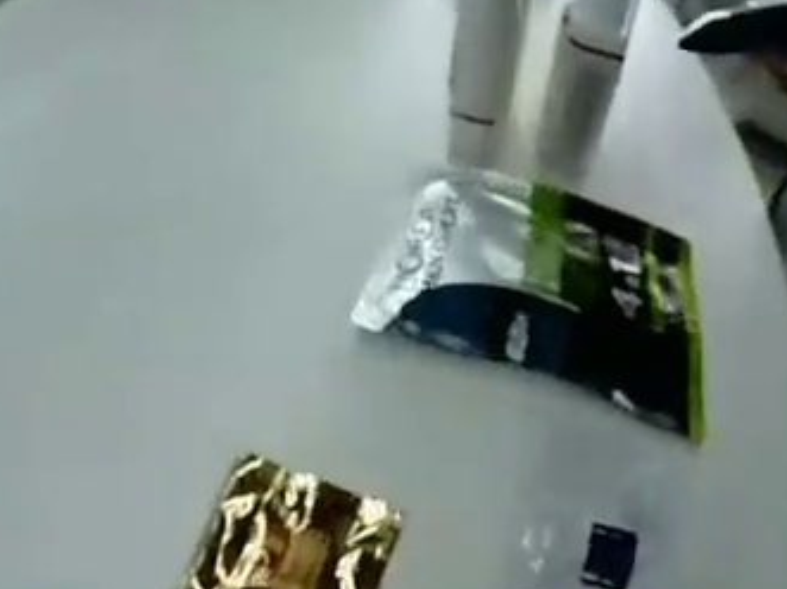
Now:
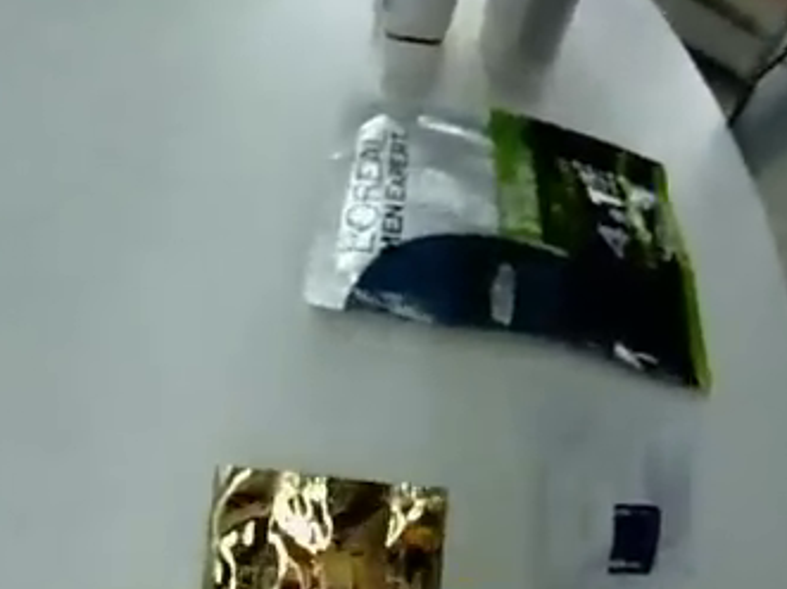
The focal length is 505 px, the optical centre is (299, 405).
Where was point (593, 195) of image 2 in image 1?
[613, 263]
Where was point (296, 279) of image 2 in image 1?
[348, 306]
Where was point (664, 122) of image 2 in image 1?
[698, 203]
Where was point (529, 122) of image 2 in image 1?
[566, 196]
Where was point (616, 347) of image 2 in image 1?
[615, 394]
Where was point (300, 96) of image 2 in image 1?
[374, 157]
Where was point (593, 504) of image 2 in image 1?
[571, 523]
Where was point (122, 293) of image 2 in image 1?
[207, 298]
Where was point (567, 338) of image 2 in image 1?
[572, 380]
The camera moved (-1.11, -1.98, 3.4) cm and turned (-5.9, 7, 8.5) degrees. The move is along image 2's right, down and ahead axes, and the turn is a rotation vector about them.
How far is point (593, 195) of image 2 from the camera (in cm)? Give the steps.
In image 1: (613, 263)
Lens distortion: too large to triangulate
Depth by eye ≈ 17.0 cm
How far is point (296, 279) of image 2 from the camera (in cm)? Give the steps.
In image 1: (348, 306)
Lens distortion: small
Without the rotation = (348, 306) rotated by (5.9, -7, -8.5) degrees = (267, 249)
Disparity in y = 249 − 279 = -30 px
Pixels from centre = 249 − 405 = -156 px
Depth = (focal length × move down − pixels from centre × move ahead) ÷ disparity = (505 × (-1.98) − (-156) × 3.4) ÷ (-30) = (-999.9 − (-530.4)) ÷ (-30) = -469.5 ÷ (-30) = 15.7 cm
